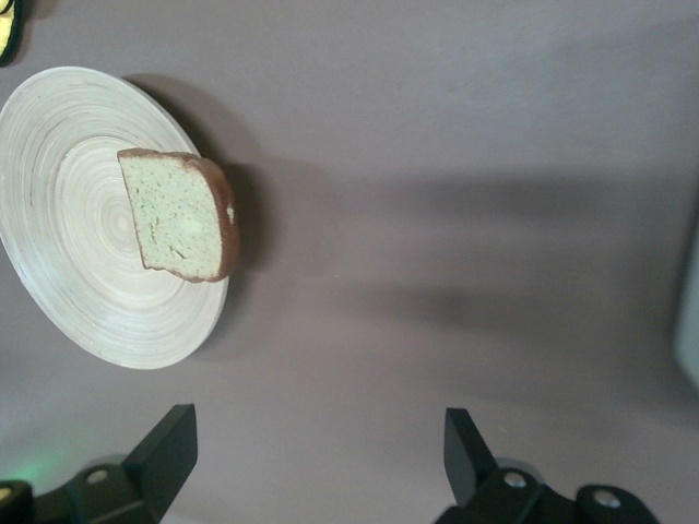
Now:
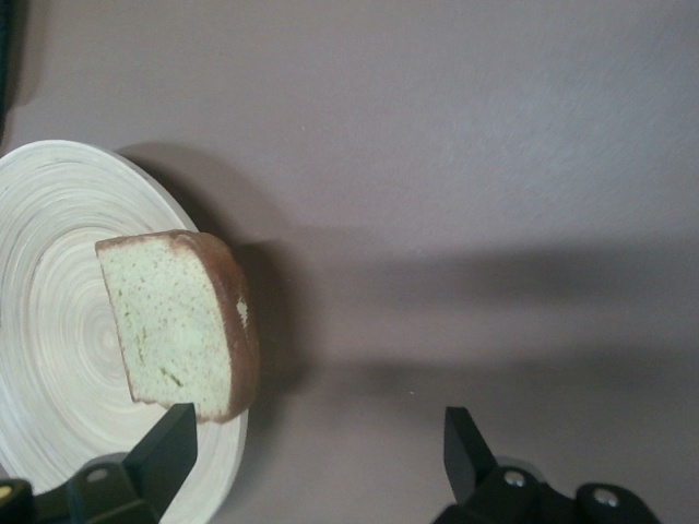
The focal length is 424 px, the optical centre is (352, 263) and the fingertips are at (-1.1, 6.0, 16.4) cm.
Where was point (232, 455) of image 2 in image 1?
[216, 305]
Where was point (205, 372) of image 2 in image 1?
[203, 250]
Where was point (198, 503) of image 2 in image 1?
[191, 336]
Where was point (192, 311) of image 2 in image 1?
[196, 210]
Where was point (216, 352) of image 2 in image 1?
[212, 237]
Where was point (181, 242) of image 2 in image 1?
[192, 164]
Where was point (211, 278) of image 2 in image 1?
[211, 191]
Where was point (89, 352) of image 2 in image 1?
[105, 231]
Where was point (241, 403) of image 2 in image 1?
[226, 270]
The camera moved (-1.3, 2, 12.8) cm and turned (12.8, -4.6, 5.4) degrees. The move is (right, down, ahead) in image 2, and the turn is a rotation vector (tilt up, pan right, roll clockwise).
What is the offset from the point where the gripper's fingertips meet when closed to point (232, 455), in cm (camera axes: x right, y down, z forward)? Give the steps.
Same point in image 1: (216, 305)
Lens distortion: small
Without the rotation = (216, 305) rotated by (-12.8, 4.6, -5.4) degrees = (256, 414)
Shift in y = 414 - 455 = -41 px
Pixels from centre = 414 - 263 = 151 px
Depth = (focal length · move down - pixels from centre · move ahead) / shift = (424 · 2 - 151 · 12.8) / (-41) = (848 - 1932.8) / (-41) = -1084.8 / (-41) = 26.5 cm
Right of the camera = (x - centre x) · depth / focal length = (232 - 352) · 26.5 / 424 = -7.5 cm
Down from the camera = (y - centre y) · depth / focal length = (455 - 263) · 26.5 / 424 = 12.0 cm
Offset = (right, down, depth) - fingertips = (-7.5, 12.0, 26.5) - (-1.1, 6.0, 16.4) = (-6.4, 6.0, 10.1) cm
Between the fingers? no
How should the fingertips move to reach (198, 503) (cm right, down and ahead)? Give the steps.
Same point in image 1: (191, 336)
Lens distortion: small
Without the rotation = (191, 336) rotated by (-12.8, 4.6, -5.4) degrees = (232, 450)
Shift in y = 450 - 503 = -53 px
Pixels from centre = 450 - 263 = 187 px
Depth = (focal length · move down - pixels from centre · move ahead) / shift = (424 · 2 - 187 · 12.8) / (-53) = (848 - 2393.6) / (-53) = -1545.6 / (-53) = 29.2 cm
Right of the camera ≈ -10.7 cm
Down from the camera ≈ 16.8 cm
Offset = (right, down, depth) - fingertips = (-10.7, 16.8, 29.2) - (-1.1, 6.0, 16.4) = (-9.6, 10.8, 12.8) cm
Between the fingers? no
